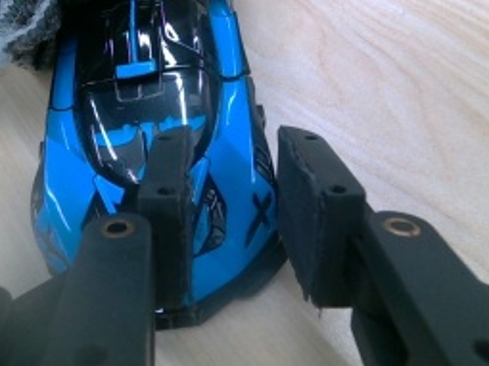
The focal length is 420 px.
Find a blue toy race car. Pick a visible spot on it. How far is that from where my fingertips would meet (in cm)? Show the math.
Where the fingertips would meet: at (231, 162), depth ≈ 11.2 cm
Blue toy race car: at (152, 71), depth ≈ 10.2 cm
Forward = object depth - fingertip depth = 10.2 - 11.2 = -1.0 cm
Right of the fingertips ≈ -2.0 cm
Down from the fingertips ≈ -2.3 cm
Total distance = sqrt(forward^2 + right^2 + down^2) = sqrt((-1.0)^2 + (-2.0)^2 + (-2.3)^2) = 3.2 cm
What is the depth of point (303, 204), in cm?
7.8
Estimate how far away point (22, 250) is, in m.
0.135
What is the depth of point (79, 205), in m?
0.094
